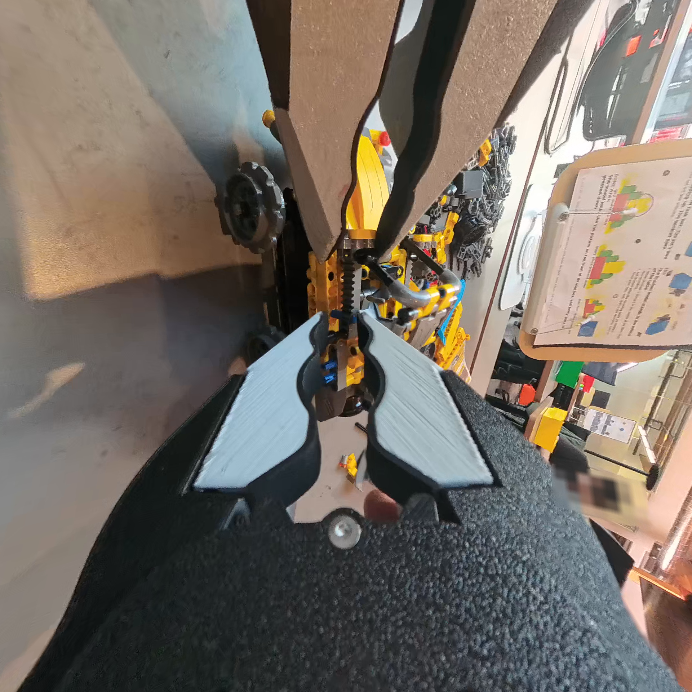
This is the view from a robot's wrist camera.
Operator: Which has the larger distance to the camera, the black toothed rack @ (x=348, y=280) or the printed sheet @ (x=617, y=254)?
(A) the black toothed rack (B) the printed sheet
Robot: B
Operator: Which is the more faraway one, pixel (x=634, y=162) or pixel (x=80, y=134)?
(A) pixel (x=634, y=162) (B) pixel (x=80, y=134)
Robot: A
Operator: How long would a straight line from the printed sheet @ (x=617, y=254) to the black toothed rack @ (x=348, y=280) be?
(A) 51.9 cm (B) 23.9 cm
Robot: A
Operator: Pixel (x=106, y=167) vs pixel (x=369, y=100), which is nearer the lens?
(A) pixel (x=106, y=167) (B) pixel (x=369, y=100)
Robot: B
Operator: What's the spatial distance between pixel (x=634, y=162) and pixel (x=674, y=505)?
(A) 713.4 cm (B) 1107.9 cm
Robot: A
